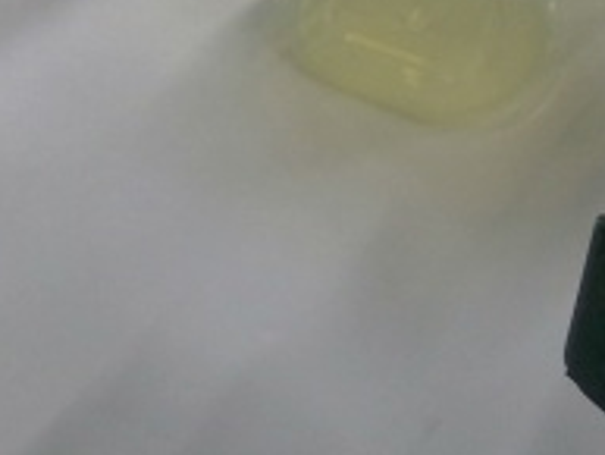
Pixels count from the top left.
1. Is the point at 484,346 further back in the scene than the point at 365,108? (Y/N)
N
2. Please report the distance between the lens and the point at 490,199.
16.8 cm
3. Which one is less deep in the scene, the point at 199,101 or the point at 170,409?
the point at 170,409
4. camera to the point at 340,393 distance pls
13.8 cm
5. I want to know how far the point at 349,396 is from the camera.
13.8 cm
